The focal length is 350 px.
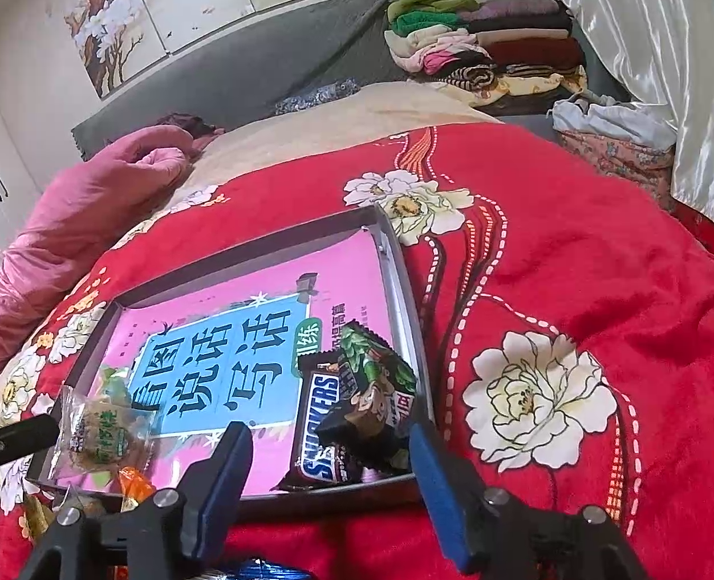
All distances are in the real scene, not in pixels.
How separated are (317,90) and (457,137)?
1.340 m

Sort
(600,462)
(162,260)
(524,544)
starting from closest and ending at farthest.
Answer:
(524,544) < (600,462) < (162,260)

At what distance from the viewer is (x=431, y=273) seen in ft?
0.777

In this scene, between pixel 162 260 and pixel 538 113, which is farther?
pixel 538 113

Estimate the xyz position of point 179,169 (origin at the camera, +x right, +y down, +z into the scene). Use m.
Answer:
(-0.564, -0.412, 0.994)

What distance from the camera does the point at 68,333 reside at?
322mm

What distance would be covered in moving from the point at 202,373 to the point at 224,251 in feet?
0.413

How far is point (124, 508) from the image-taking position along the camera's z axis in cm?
10.1

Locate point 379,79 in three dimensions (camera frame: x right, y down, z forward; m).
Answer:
(0.139, -1.160, 1.667)

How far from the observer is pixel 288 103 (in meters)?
1.603

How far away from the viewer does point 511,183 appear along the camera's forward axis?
311mm

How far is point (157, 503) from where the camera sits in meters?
0.060

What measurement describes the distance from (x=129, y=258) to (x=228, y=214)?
0.623 feet

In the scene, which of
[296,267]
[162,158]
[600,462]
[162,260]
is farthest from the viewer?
[162,158]

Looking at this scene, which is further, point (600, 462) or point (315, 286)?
point (315, 286)

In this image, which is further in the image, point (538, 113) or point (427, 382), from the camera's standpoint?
point (538, 113)

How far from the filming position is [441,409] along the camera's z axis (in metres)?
0.166

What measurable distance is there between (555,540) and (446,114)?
769mm

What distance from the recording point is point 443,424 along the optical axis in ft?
0.527

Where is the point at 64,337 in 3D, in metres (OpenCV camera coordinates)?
(-0.361, 0.044, 0.320)

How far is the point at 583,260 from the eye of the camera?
201 millimetres

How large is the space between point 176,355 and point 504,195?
0.316 m

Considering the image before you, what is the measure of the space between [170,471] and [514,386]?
204 millimetres
